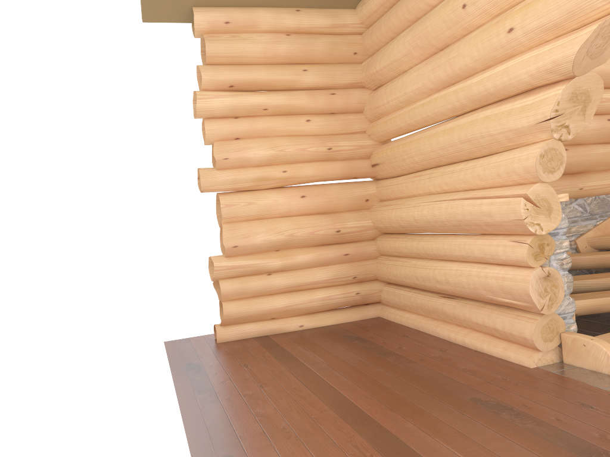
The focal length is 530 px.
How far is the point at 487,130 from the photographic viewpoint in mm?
5059

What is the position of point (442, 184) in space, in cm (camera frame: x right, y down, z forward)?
(155, -49, 596)

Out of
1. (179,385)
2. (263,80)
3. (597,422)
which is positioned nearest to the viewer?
(597,422)

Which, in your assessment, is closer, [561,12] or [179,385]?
[561,12]

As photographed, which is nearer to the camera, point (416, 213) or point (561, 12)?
point (561, 12)

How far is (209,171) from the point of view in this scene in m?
6.92

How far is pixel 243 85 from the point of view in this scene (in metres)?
6.97

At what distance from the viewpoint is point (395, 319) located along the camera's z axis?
23.2 feet

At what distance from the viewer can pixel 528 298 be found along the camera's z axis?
4626 mm

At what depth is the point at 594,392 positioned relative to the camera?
3977mm

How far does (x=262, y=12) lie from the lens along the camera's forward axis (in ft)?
23.0

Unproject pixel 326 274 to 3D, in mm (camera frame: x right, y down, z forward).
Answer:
(294, 643, 7353)

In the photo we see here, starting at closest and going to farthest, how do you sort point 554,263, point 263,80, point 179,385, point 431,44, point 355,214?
point 554,263 → point 179,385 → point 431,44 → point 263,80 → point 355,214

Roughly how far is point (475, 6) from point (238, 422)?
14.0 ft

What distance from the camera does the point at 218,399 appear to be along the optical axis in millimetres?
4681

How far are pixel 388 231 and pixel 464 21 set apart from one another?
9.57 ft

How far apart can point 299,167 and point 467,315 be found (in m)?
3.01

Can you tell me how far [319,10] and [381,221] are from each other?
10.00 feet

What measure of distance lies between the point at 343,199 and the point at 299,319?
5.83ft

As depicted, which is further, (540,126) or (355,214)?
(355,214)

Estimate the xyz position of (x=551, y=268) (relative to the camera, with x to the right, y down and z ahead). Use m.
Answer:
(2.17, 0.35, 4.65)

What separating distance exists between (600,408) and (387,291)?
12.8ft

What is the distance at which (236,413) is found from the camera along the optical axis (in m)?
4.30
